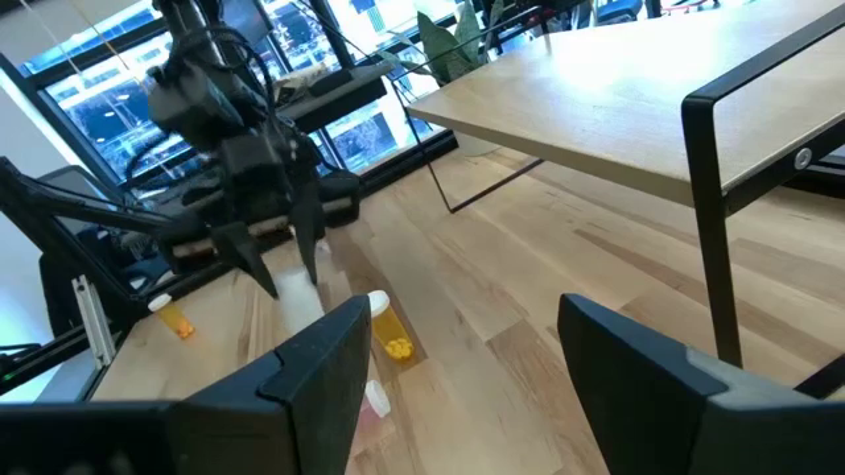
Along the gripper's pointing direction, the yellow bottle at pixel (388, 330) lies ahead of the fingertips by 20 cm.
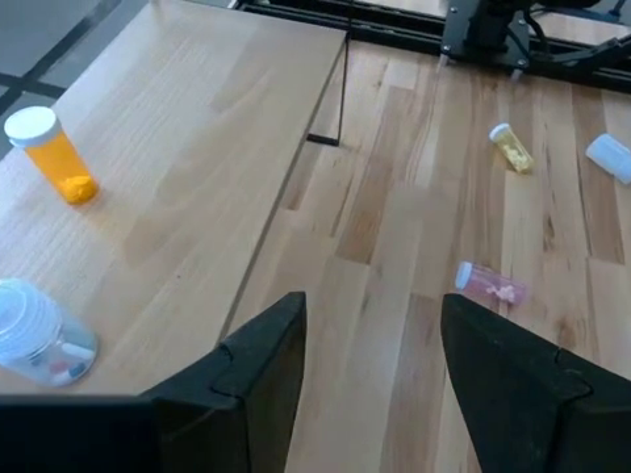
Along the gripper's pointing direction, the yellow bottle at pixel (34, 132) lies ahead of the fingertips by 14 cm.
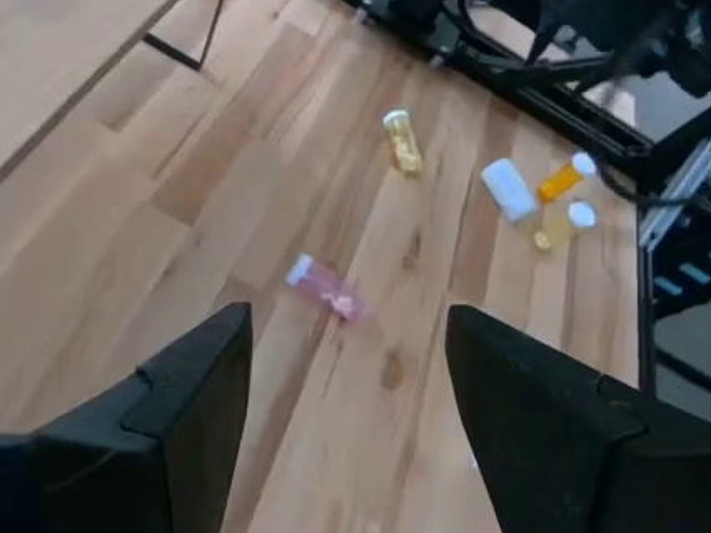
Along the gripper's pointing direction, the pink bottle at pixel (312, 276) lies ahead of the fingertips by 31 cm.
